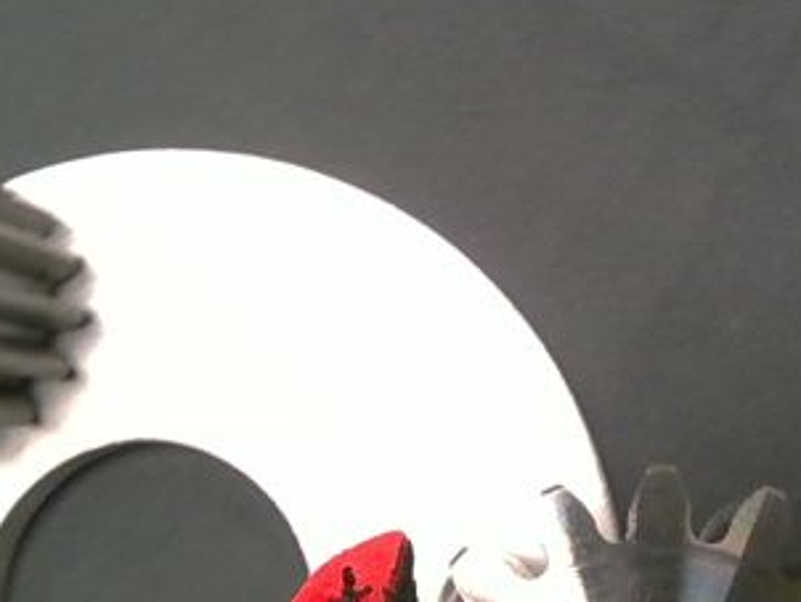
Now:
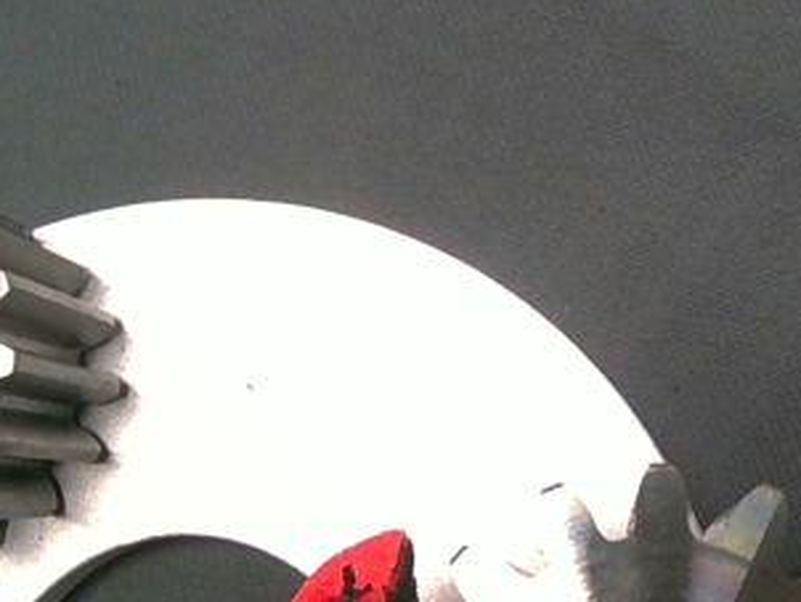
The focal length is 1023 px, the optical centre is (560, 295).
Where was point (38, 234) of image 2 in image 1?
[9, 186]
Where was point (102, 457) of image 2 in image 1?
[70, 375]
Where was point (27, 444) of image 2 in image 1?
[3, 361]
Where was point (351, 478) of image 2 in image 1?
[283, 387]
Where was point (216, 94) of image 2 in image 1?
[162, 57]
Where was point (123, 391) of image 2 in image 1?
[87, 318]
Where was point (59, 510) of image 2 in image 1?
[35, 420]
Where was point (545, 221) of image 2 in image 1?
[451, 161]
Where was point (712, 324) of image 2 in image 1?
[599, 248]
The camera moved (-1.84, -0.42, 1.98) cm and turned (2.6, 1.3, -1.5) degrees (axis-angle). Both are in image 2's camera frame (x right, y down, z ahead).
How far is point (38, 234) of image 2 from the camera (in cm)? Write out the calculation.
Match in image 1: (9, 186)
Lens distortion: small
With the camera's turn undone = (9, 186) rotated by (-2.6, -1.3, 1.5) degrees = (-16, 217)
Parallax in x = -16 - 38 = -54 px
Pixels from centre = -16 - 560 = -576 px
Depth = (focal length × move right - pixels from centre × move ahead) / parallax = (1023 × (-1.84) - (-576) × 1.98) / (-54) = (-1882.32 - (-1140.48)) / (-54) = -741.84 / (-54) = 13.7 cm
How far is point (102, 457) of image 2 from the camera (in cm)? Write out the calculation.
Match in image 1: (70, 375)
Lens distortion: small
With the camera's turn undone = (70, 375) rotated by (-2.6, -1.3, 1.5) degrees = (36, 410)
Parallax in x = 36 - 102 = -66 px
Pixels from centre = 36 - 560 = -524 px
Depth = (focal length × move right - pixels from centre × move ahead) / parallax = (1023 × (-1.84) - (-524) × 1.98) / (-66) = (-1882.32 - (-1037.52)) / (-66) = -844.8 / (-66) = 12.8 cm
